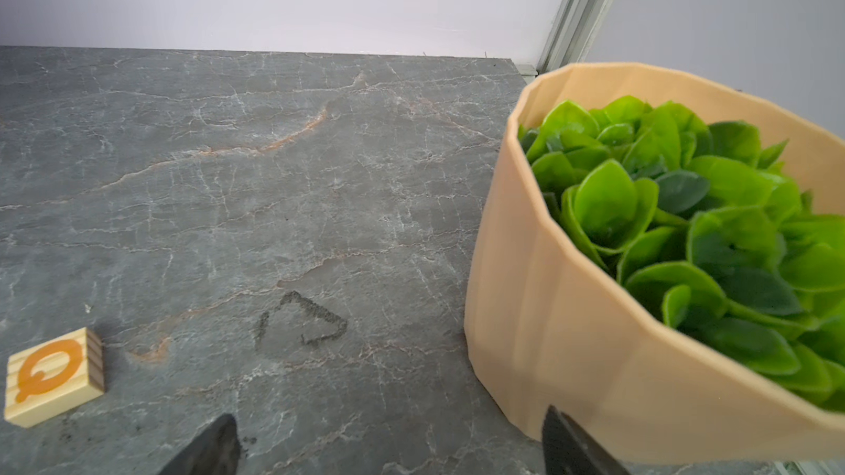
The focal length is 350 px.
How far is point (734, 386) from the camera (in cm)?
7.1
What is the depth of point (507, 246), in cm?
11.2
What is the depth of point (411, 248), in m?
0.236
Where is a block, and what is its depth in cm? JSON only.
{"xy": [53, 373], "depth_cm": 15.9}
